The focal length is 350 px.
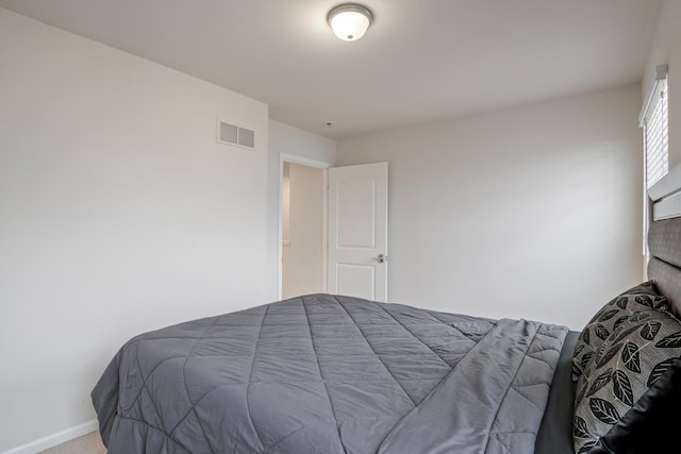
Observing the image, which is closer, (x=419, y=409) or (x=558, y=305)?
(x=419, y=409)

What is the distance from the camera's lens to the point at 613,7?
6.08 feet

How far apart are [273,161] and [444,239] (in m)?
2.02

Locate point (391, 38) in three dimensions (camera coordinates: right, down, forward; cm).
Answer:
(31, -115, 214)

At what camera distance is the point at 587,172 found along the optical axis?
2982 mm

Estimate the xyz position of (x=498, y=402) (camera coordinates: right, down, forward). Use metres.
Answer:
(0.47, 0.52, 1.04)

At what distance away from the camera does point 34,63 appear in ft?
6.57

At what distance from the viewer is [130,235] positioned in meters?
2.40

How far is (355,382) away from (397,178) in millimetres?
3137

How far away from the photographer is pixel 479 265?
352cm

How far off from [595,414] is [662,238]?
3.30 ft

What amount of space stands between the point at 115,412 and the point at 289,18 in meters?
2.20

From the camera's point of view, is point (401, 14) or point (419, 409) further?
point (401, 14)

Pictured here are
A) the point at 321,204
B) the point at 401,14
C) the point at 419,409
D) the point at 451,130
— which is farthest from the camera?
the point at 321,204

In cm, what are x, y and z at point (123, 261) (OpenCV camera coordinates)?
(-146, 23, 236)

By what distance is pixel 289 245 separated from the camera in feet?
16.8

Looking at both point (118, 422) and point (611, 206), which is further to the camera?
point (611, 206)

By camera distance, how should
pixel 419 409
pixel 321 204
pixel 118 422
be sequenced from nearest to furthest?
pixel 419 409, pixel 118 422, pixel 321 204

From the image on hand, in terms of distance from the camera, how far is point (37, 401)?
2016mm

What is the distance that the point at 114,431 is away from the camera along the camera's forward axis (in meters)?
1.52

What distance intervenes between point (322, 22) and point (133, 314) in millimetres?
2238

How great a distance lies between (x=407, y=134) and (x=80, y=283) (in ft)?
10.9

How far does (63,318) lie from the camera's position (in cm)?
210
